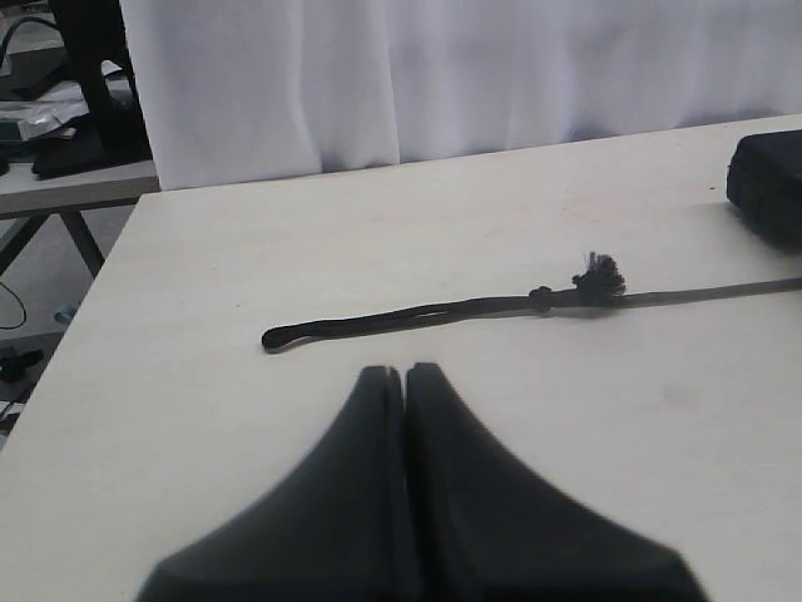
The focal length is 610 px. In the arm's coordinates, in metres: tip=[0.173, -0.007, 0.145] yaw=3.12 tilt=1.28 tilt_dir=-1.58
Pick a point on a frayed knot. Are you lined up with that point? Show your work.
Frayed knot: at (599, 276)
Where the gripper would land if lowered vertically: below the image
Gap right in the image ≈ 0.137 m
Gap up in the image ≈ 0.285 m
Image right, in the arm's axes = (cos(yaw), sin(yaw)) = (cos(3.12), sin(3.12)) = (-1.000, 0.022)
Image up, in the arm's axes = (-sin(yaw), cos(yaw)) = (-0.022, -1.000)
Move = gap right * image right + gap up * image up = 0.137 * (-1.000, 0.022) + 0.285 * (-0.022, -1.000) = (-0.143, -0.282) m
New position = tip + move = (0.173, -0.007) + (-0.143, -0.282) = (0.030, -0.289) m
Length of the move = sqrt((-0.143)^2 + (-0.282)^2) = 0.316 m
Lined up (within 0.02 m)? 0.316 >= 0.02, so no
